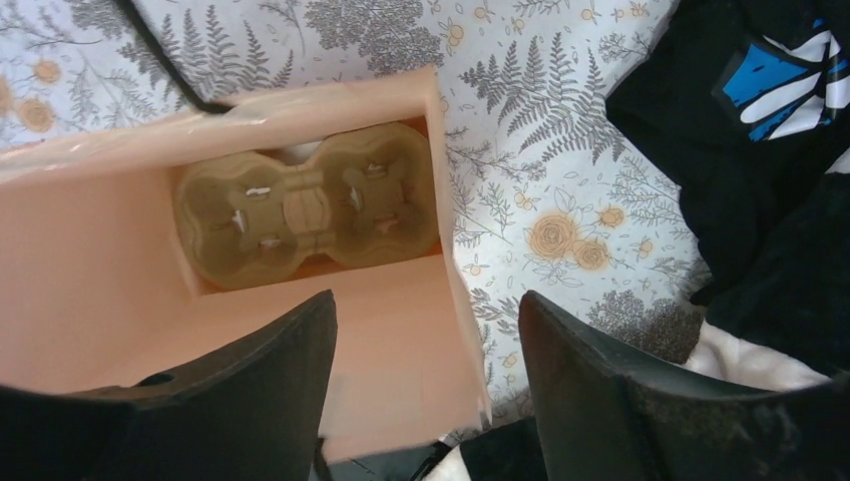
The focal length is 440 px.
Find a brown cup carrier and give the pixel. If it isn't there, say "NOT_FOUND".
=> (x=306, y=206)
